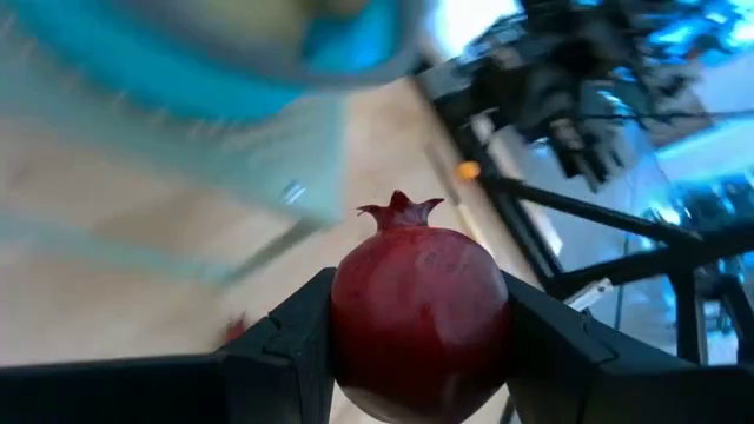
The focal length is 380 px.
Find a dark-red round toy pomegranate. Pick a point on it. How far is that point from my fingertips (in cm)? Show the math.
Where the fingertips would meet: at (415, 282), depth: about 11.0 cm
Dark-red round toy pomegranate: at (420, 309), depth: about 7.9 cm
Forward = object depth - fingertip depth = 7.9 - 11.0 = -3.1 cm
Right of the fingertips: about -0.2 cm
Down from the fingertips: about 0.0 cm
Straight-line distance = sqrt(forward^2 + right^2 + down^2) = sqrt((-3.1)^2 + (-0.2)^2 + 0.0^2) = 3.1 cm
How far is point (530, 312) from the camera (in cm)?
7.9
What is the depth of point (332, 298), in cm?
8.7
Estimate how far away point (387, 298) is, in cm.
8.0
